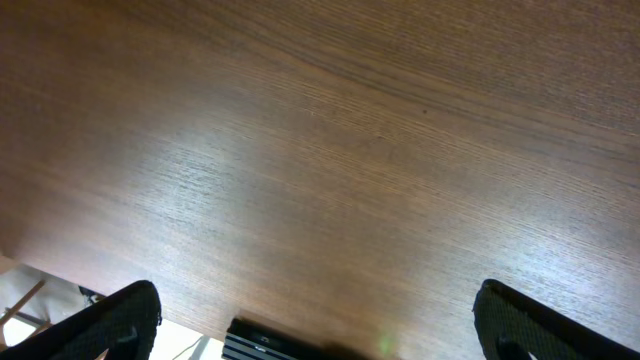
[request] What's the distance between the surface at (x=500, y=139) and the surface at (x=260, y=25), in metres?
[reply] about 0.199 metres
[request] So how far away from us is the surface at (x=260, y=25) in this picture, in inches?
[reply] about 9.6 inches
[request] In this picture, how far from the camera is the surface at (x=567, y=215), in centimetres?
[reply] about 25.6 centimetres
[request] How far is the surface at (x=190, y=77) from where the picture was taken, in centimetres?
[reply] about 27.6 centimetres
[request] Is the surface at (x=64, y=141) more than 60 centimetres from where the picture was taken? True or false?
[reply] false
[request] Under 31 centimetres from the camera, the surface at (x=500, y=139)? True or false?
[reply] true
